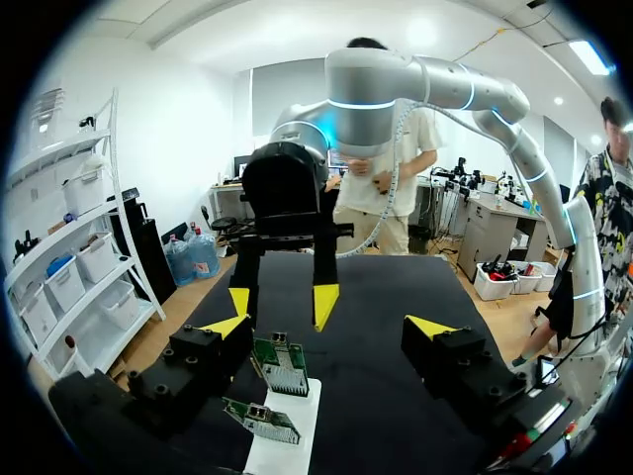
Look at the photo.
**Question:** the depth at the spot at (207,139)?
**Answer:** 2.28m

**Question:** Quick one: depth of the spot at (341,349)?
**Answer:** 0.34m

**Question:** Out of the boards at (282,367) and the spot at (201,223), which is closer in?
**Answer:** The boards at (282,367)

